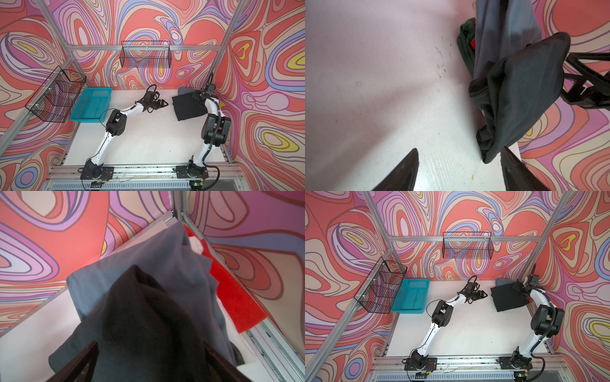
<question>How far forward along the tool axis does the dark green t-shirt at (465,41) sit relative to the gripper's fingertips? Measure in inches.</question>
<answer>Roughly 6.5 in</answer>
<question>Operator question: is the dark green t-shirt at (465,41) to the gripper's left in this view?</question>
<answer>No</answer>
